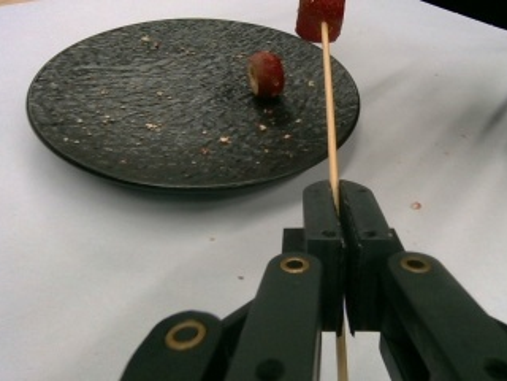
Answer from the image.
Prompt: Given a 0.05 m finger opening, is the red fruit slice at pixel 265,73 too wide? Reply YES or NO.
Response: NO

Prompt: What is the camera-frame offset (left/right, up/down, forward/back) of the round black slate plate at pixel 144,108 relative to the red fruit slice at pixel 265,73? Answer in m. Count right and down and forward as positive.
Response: -0.078, +0.026, -0.009

